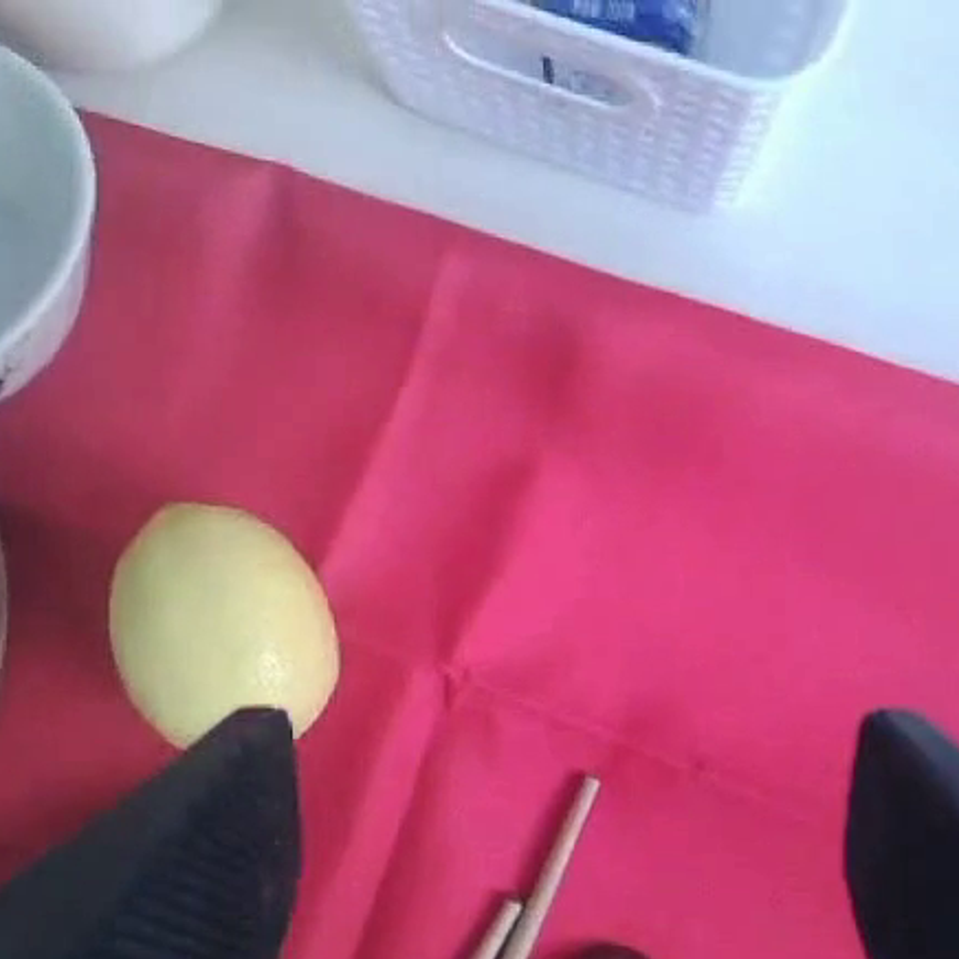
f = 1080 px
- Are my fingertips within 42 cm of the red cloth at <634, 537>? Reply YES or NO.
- YES
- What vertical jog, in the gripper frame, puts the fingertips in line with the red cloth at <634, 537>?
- down 5.5 cm
